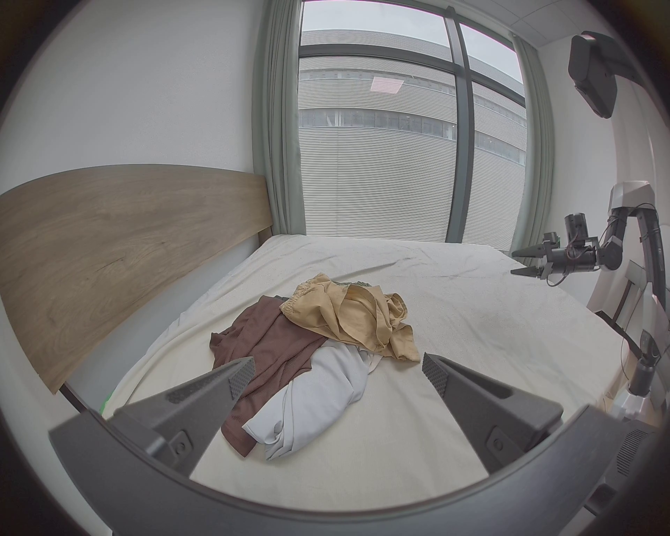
Q1. Tell me: pixel (347,180) or pixel (275,375), which is nearer the camera?
A. pixel (347,180)
B. pixel (275,375)
A1. B

Q2. From the camera, how far is pixel (326,223)?
A. 1.5 m
B. 2.5 m
A2. A

Q3. What's the range from the camera to pixel (455,125)?
A. 1.9 m
B. 0.7 m
C. 1.1 m
A3. C

Q4. Can you measure pixel (347,180) to pixel (455,125)?
A. 1.1 m
B. 0.7 m
C. 0.4 m
D. 1.8 m
A4. A

Q5. how far away is pixel (483,188) from the camera in this shot
A. 0.7 m
B. 3.8 m
C. 2.2 m
D. 1.2 m
A5. D

